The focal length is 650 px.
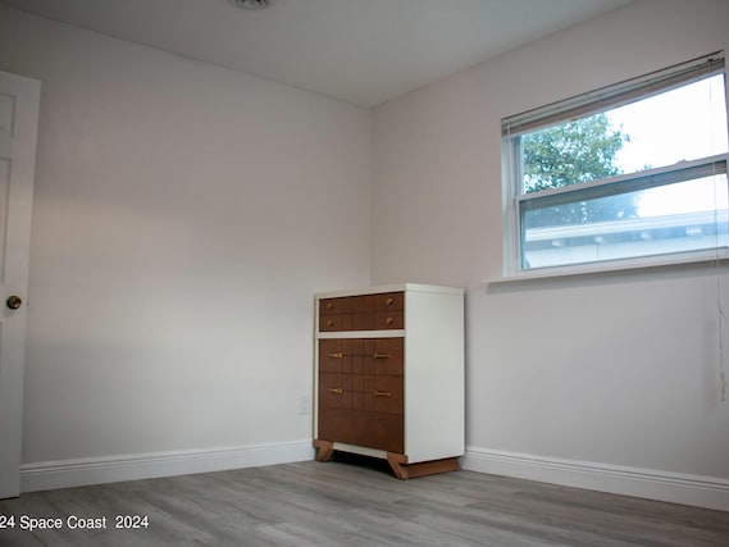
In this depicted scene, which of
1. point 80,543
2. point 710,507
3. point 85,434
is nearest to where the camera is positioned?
point 80,543

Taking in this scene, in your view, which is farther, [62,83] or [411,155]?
[411,155]

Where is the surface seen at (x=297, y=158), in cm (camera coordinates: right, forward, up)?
(-44, 425, 75)

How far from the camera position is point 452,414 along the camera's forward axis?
143 inches

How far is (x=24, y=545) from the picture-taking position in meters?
2.21

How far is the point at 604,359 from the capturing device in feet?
10.3

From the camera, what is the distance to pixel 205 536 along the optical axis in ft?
7.59

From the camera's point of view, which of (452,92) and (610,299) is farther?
(452,92)

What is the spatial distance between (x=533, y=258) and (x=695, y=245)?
89 cm

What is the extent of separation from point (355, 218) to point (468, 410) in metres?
1.56

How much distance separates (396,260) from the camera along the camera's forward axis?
4.35m

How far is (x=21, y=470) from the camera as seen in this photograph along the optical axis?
9.96 ft

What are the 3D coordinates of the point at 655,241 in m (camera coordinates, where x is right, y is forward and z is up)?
(1.38, 3.04, 0.15)

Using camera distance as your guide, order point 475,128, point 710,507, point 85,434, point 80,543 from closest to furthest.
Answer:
point 80,543 < point 710,507 < point 85,434 < point 475,128

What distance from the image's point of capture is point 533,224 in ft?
11.9

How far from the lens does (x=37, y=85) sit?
3166 mm

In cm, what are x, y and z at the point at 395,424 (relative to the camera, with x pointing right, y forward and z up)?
(17, 349, -82)

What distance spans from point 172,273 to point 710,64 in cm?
289

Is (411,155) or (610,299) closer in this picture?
(610,299)

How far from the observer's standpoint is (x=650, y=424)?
292cm

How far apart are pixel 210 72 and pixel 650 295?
2758 mm

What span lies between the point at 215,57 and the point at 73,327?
1740mm

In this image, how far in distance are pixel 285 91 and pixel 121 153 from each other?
119 cm
